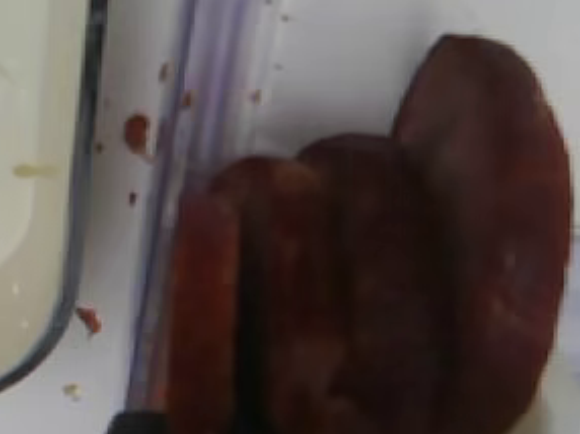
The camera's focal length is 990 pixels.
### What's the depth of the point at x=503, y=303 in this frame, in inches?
About 4.8 inches from the camera.

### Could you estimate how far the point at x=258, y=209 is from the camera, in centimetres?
Maybe 13.3 centimetres.

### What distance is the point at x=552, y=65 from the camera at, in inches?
6.6 inches or so.

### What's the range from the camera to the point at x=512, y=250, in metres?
Maybe 0.122 metres.

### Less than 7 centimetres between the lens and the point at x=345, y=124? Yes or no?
no

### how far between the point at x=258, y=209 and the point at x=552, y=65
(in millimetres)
That's roughly 63 millimetres.

